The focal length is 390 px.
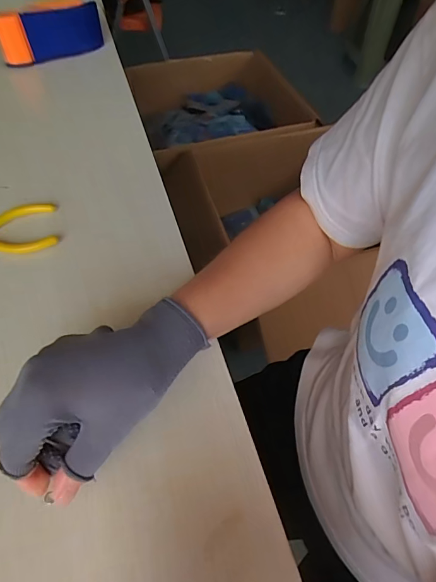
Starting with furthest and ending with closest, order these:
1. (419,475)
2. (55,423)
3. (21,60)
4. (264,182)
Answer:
(264,182), (21,60), (55,423), (419,475)

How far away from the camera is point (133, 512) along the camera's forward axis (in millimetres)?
267

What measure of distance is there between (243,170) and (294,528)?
95.5cm

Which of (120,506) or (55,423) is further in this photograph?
(120,506)

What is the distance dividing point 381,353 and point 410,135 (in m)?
0.129

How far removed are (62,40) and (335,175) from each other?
0.512 meters

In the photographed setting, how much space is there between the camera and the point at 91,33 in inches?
24.45

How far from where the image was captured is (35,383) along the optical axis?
0.762 feet

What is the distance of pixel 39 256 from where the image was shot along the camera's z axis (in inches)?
15.52

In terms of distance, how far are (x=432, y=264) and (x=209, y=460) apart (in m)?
0.202

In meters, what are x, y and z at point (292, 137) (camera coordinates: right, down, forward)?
(0.227, -0.457, 1.186)

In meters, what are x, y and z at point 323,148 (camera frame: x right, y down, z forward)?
(0.092, -0.122, 0.340)

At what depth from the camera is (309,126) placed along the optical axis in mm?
1217

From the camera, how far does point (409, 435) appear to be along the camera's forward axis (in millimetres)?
199

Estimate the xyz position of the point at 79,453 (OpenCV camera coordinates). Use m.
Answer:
(-0.085, 0.101, 0.246)

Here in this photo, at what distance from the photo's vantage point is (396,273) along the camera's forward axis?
213 millimetres

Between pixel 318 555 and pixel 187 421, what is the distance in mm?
313

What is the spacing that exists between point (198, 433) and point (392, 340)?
164 mm

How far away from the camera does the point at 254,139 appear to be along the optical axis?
1150 mm

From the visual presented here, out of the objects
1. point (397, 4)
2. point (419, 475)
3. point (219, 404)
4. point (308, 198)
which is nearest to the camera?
point (419, 475)

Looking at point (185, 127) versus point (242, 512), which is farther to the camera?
point (185, 127)

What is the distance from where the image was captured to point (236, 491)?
0.890 ft
